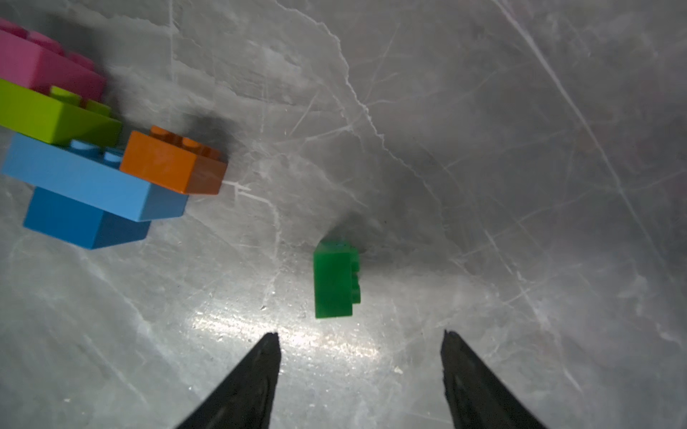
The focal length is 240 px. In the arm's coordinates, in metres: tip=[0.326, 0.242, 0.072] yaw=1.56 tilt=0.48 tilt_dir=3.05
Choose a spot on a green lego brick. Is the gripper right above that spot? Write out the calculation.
Green lego brick: pixel (335, 256)
Where the gripper would land: (354, 319)
Gap right in the image ≈ -0.009 m
Gap up in the image ≈ 0.029 m
Image right, in the arm's axes = (cos(yaw), sin(yaw)) = (cos(1.56), sin(1.56)) = (0.011, 1.000)
Image up, in the arm's axes = (-sin(yaw), cos(yaw)) = (-1.000, 0.011)
Move = gap right × image right + gap up × image up = -0.009 × (0.011, 1.000) + 0.029 × (-1.000, 0.011) = (-0.029, -0.009) m
Target = tip + move = (0.326, 0.242) + (-0.029, -0.009) = (0.297, 0.233) m
Length of the move = √((-0.029)² + (-0.009)²) = 0.030 m
Lined up (within 0.02 m)? 0.030 ≥ 0.02, so no
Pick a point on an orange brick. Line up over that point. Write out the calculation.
Orange brick: pixel (168, 159)
Where the gripper would land: (354, 319)
Gap right in the image ≈ -0.094 m
Gap up in the image ≈ 0.073 m
Image right, in the arm's axes = (cos(yaw), sin(yaw)) = (cos(1.56), sin(1.56)) = (0.011, 1.000)
Image up, in the arm's axes = (-sin(yaw), cos(yaw)) = (-1.000, 0.011)
Move = gap right × image right + gap up × image up = -0.094 × (0.011, 1.000) + 0.073 × (-1.000, 0.011) = (-0.074, -0.093) m
Target = tip + move = (0.326, 0.242) + (-0.074, -0.093) = (0.252, 0.149) m
Length of the move = √((-0.074)² + (-0.093)²) = 0.119 m
Lined up already (within 0.02 m)? 0.119 ≥ 0.02, so no
